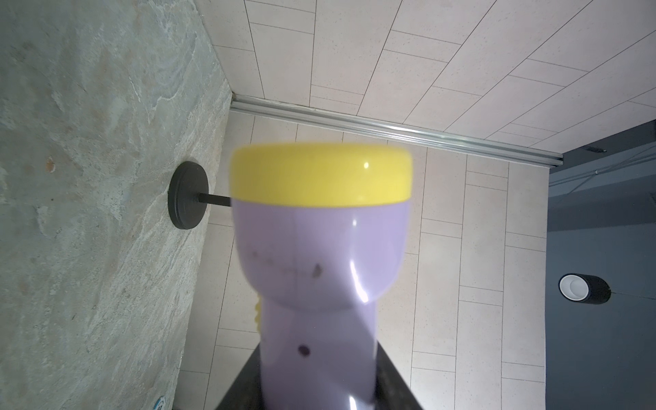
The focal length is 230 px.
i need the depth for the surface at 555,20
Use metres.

0.344 metres

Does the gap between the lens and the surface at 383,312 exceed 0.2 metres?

yes

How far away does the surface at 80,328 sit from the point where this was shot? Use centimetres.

23.6 centimetres

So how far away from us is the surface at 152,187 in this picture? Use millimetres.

317 millimetres

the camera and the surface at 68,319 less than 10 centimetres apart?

no

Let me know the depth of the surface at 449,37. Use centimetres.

38.8 centimetres

